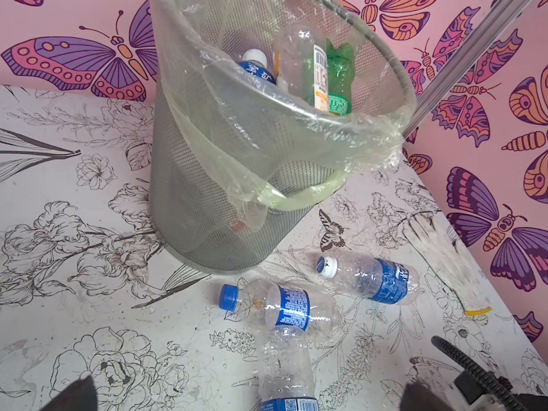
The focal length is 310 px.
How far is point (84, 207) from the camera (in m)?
0.439
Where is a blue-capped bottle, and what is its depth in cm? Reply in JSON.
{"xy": [271, 304], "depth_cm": 40.0}
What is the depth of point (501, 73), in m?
0.671
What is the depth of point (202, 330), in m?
0.406
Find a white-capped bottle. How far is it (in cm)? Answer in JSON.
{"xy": [371, 277], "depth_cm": 48.8}
